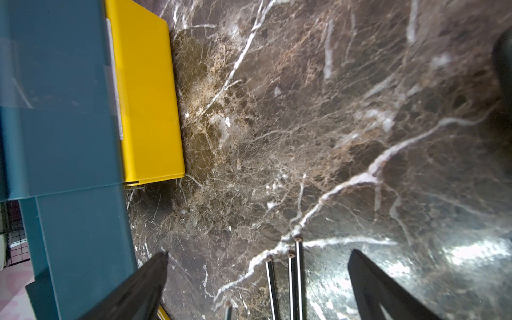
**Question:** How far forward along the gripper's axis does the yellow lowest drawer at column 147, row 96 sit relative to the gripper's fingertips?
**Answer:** Roughly 15.9 centimeters.

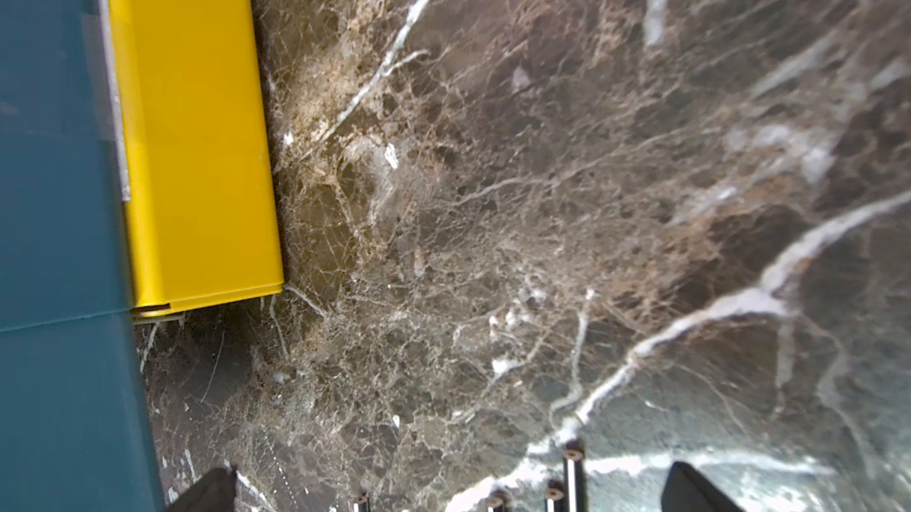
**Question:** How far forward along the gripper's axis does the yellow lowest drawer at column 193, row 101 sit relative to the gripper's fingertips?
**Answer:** Roughly 14.9 centimeters.

